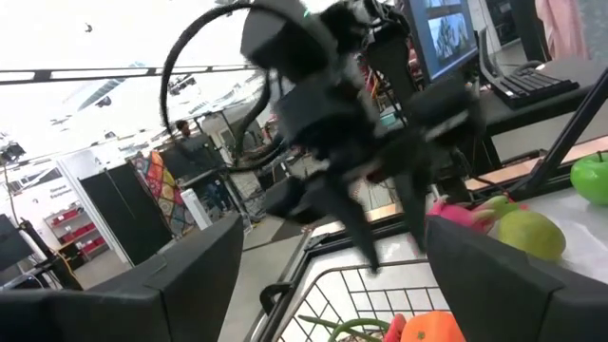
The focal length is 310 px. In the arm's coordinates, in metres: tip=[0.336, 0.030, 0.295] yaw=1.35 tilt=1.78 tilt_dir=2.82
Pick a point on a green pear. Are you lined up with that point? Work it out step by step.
Green pear: at (528, 232)
Where the gripper would land if lowered straight down: below the image
Gap right in the image ≈ 0.223 m
Gap up in the image ≈ 0.287 m
Image right, in the arm's axes = (cos(yaw), sin(yaw)) = (cos(1.35), sin(1.35)) = (0.219, 0.976)
Image up, in the arm's axes = (-sin(yaw), cos(yaw)) = (-0.976, 0.219)
Move = gap right × image right + gap up × image up = 0.223 × (0.219, 0.976) + 0.287 × (-0.976, 0.219) = (-0.231, 0.281) m
Target = tip + move = (0.336, 0.030) + (-0.231, 0.281) = (0.105, 0.311) m
Distance to move = √((-0.231)² + 0.281²) = 0.364 m
Lined up (within 0.02 m)? 0.364 ≥ 0.02, so no
